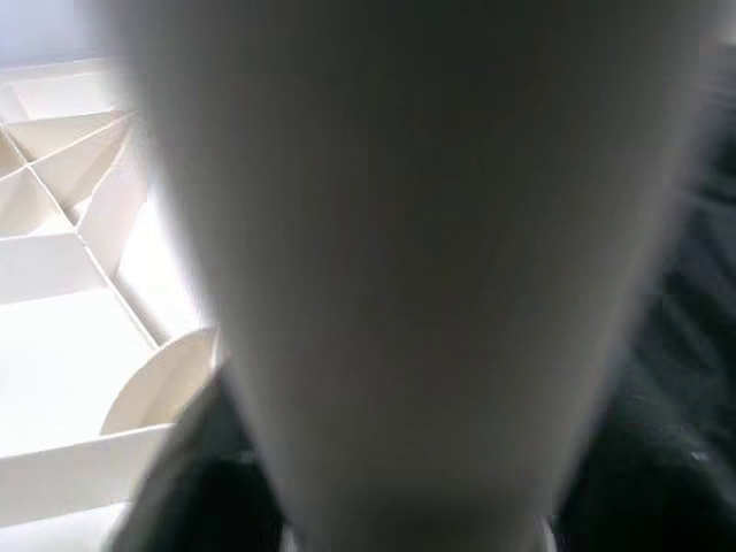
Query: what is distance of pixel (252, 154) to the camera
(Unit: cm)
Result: 5 centimetres
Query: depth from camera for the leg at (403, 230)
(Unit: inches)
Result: 2 inches
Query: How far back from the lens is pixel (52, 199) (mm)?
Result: 285 millimetres
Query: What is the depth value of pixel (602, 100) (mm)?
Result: 44 millimetres
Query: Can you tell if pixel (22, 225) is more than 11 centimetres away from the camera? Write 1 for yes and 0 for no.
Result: 1
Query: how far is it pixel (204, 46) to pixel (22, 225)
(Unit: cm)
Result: 29 centimetres
